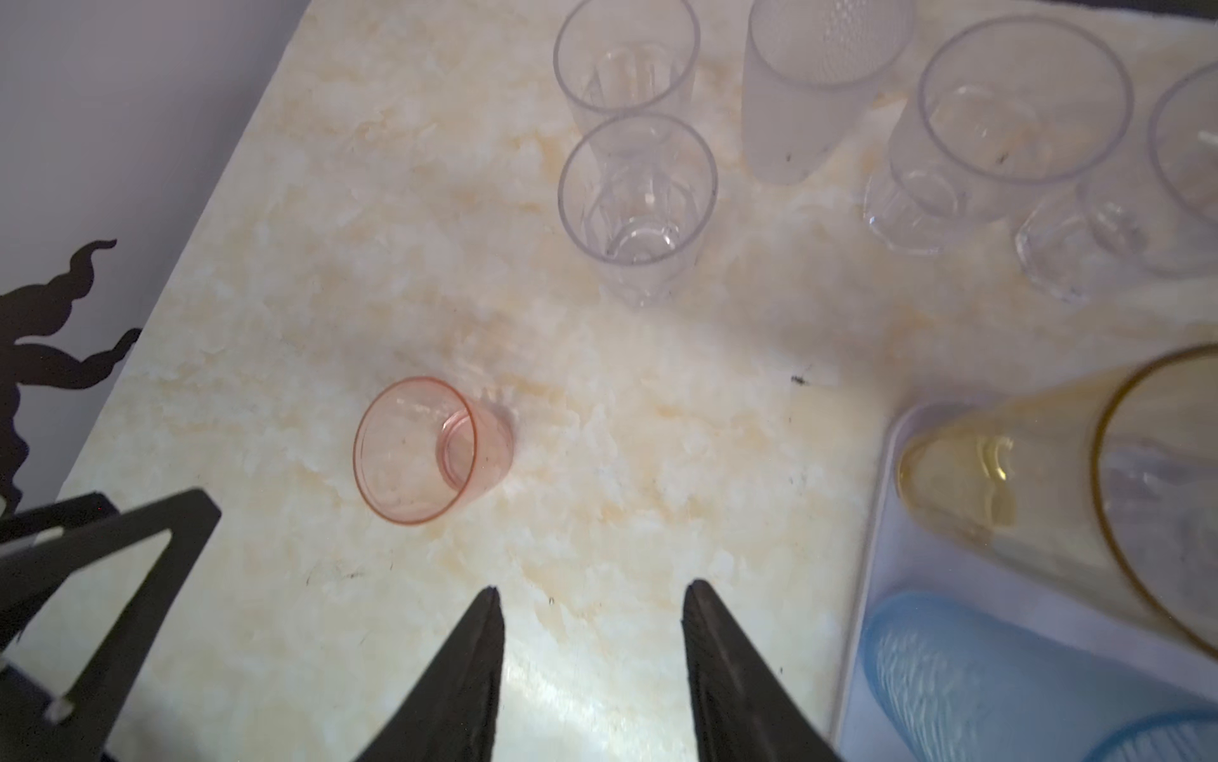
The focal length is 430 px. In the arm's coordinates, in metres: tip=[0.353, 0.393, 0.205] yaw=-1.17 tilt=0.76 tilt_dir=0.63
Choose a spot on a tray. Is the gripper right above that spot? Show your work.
Tray: pixel (870, 561)
Spot straight below the gripper: (649, 529)
Offset right in the picture: about 0.123 m
Offset up in the picture: about -0.014 m
Picture right, in the arm's axes = (cos(yaw), sin(yaw)) = (cos(-1.17), sin(-1.17)) = (0.390, -0.921)
Picture up, in the arm's axes = (-sin(yaw), cos(yaw)) = (0.921, 0.390)
Move = offset right * picture right + offset up * picture up = 0.123 * (0.390, -0.921) + (-0.014) * (0.921, 0.390) = (0.035, -0.119) m
New position = tip + move = (0.353, 0.393) + (0.035, -0.119) = (0.388, 0.274) m
Length of the move = sqrt(0.035^2 + (-0.119)^2) = 0.124 m
Lined up (within 0.02 m)? 0.124 >= 0.02, so no
